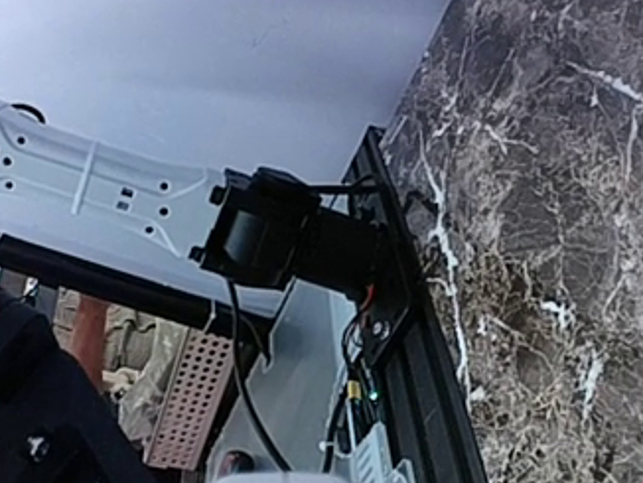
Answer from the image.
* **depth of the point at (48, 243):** 759 mm.
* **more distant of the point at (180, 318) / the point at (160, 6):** The point at (180, 318).
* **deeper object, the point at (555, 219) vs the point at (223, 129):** The point at (223, 129).
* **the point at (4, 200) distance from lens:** 725 mm.
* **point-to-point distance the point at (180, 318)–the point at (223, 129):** 249 mm.
